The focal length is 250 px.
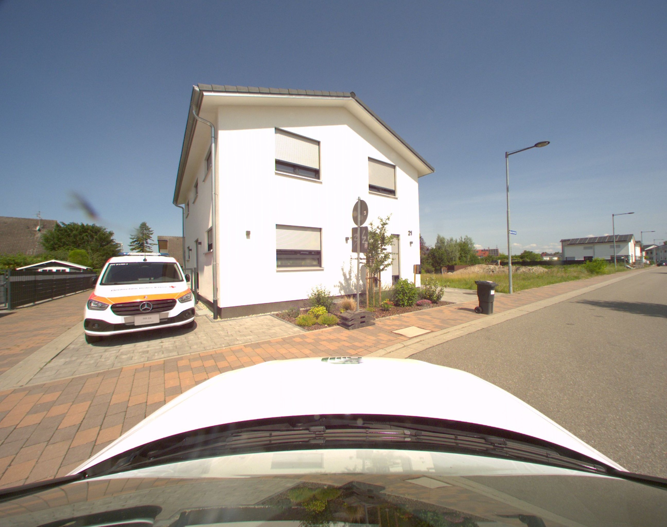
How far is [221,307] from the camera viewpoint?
6823mm

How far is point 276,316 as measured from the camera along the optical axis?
7.01m

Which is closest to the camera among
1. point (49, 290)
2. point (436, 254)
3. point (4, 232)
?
point (49, 290)

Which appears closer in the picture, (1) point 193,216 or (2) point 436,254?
(1) point 193,216

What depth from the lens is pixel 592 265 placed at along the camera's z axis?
2356cm

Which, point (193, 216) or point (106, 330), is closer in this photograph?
point (106, 330)

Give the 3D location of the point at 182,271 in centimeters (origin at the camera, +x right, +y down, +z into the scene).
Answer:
(-397, 23, 636)

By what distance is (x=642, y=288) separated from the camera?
42.7 ft

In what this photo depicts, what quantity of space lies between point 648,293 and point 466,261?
57394mm

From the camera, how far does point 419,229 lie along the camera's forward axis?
11.9 m

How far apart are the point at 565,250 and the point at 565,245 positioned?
1.43 meters

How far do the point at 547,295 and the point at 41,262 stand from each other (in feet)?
128

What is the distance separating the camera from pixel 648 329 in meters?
5.51

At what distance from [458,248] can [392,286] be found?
205 ft

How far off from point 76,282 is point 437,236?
73.5 meters

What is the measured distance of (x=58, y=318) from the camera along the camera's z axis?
7.88m

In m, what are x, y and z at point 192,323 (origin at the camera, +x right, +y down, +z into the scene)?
(-3.33, 1.37, 5.68)

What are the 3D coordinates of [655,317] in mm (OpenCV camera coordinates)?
(8424, 1449, 6627)

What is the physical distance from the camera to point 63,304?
11.7 m

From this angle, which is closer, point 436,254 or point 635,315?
point 635,315

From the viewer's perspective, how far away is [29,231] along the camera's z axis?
1450 inches

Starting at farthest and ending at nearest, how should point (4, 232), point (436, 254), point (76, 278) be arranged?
point (436, 254) → point (4, 232) → point (76, 278)

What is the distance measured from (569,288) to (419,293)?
976 cm
